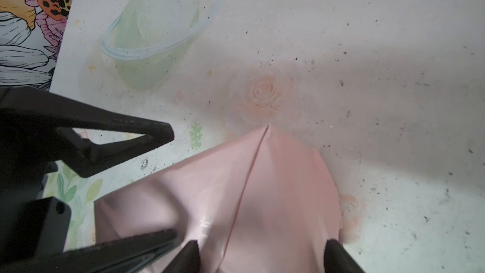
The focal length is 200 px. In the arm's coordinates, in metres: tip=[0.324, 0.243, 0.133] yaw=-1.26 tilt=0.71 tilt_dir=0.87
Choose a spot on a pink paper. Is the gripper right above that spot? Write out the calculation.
Pink paper: pixel (250, 198)
Where the gripper would land: (259, 251)
Gap right in the image: about 0.000 m
Gap up in the image: about 0.024 m
Image right, in the arm's axes = (cos(yaw), sin(yaw)) = (cos(-1.26), sin(-1.26)) = (0.306, -0.952)
Image up, in the arm's axes = (-sin(yaw), cos(yaw)) = (0.952, 0.306)
Move = gap right * image right + gap up * image up = 0.000 * (0.306, -0.952) + 0.024 * (0.952, 0.306) = (0.023, 0.007) m
Target = tip + move = (0.324, 0.243) + (0.023, 0.007) = (0.347, 0.250) m
Distance to move = sqrt(0.023^2 + 0.007^2) = 0.024 m
Lined up (within 0.02 m)? 0.024 >= 0.02, so no
